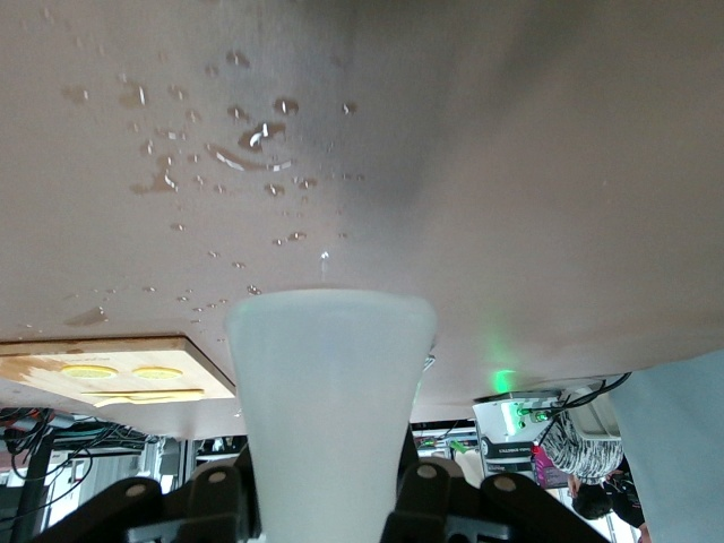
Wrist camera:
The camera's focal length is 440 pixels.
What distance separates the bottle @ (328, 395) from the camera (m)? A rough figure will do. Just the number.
0.13
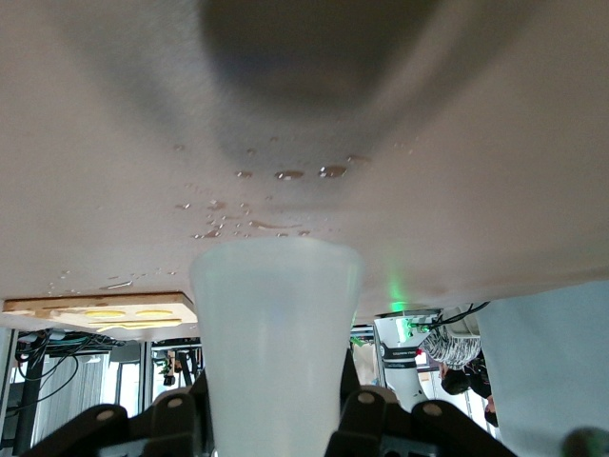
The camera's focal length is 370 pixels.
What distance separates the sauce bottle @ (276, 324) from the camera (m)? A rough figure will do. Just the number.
0.13
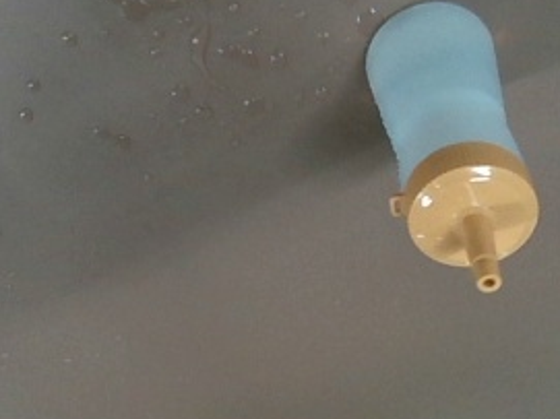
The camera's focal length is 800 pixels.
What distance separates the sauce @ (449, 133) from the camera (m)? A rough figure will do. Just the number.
0.35
